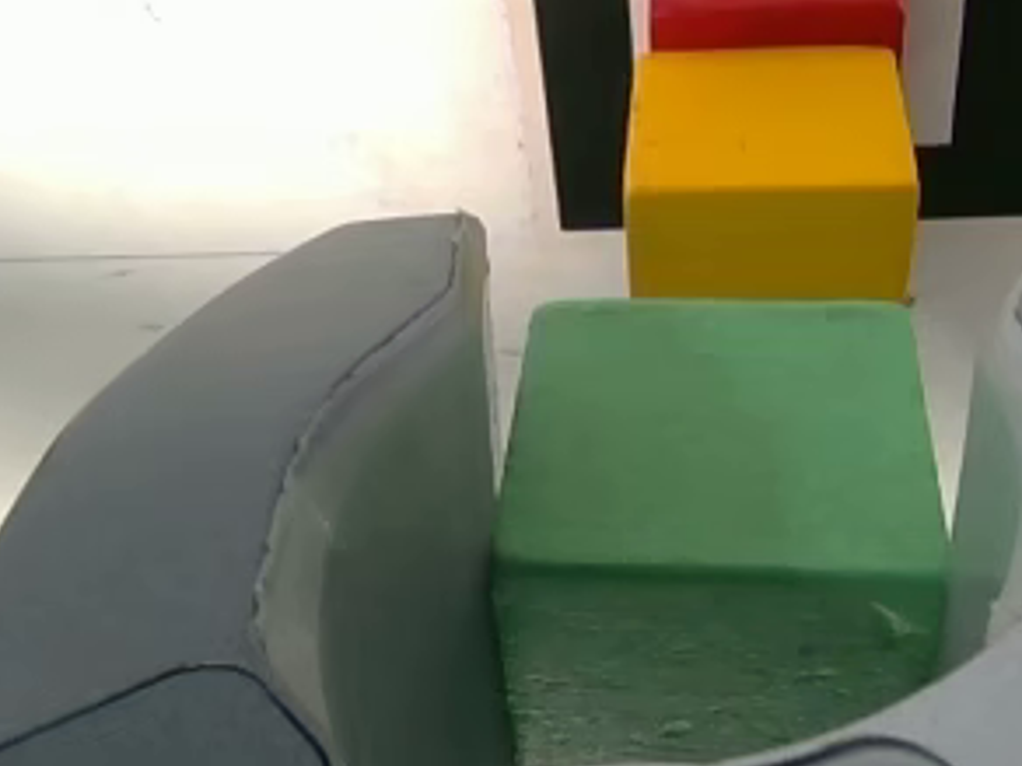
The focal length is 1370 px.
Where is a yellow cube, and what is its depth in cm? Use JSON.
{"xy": [775, 162], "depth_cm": 19.1}
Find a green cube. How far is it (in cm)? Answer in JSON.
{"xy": [719, 578], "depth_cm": 10.9}
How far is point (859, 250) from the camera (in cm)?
19.1
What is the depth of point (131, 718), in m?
0.073
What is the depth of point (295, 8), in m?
0.269
